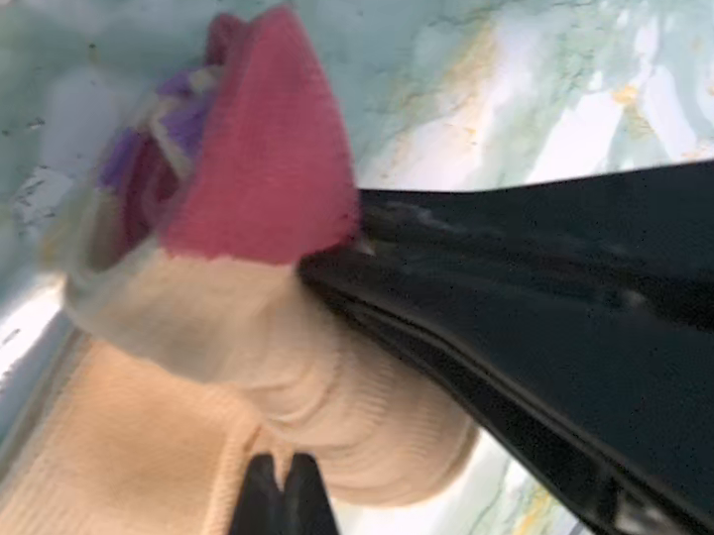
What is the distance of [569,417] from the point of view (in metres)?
0.098

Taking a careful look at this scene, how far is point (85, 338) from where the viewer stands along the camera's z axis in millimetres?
126

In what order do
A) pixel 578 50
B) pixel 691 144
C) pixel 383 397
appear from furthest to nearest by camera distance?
1. pixel 691 144
2. pixel 578 50
3. pixel 383 397

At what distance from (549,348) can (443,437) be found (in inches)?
1.87

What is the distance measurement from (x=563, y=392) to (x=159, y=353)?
59 mm

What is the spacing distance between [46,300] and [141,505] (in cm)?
4.1

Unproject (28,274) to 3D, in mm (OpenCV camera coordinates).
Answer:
(-62, 1, 122)

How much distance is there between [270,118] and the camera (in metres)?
0.100

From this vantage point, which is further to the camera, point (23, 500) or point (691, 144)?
point (691, 144)

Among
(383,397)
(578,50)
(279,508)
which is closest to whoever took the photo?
(279,508)

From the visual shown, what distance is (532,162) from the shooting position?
23.4cm

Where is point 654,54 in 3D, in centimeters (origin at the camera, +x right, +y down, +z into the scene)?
(12.3, -8.4, 28.4)

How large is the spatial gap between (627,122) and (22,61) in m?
0.237

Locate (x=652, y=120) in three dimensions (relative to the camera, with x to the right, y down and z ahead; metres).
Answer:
(0.123, -0.060, 0.292)

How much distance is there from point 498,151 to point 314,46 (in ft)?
0.277

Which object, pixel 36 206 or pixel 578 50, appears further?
pixel 578 50

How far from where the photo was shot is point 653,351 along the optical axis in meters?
0.096

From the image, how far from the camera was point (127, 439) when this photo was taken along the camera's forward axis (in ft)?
0.436

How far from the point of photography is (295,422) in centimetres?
13.1

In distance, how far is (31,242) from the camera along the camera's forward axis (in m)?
0.120

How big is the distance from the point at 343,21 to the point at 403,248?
0.068 m

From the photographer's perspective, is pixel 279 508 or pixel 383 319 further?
pixel 383 319

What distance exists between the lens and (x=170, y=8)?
127 millimetres
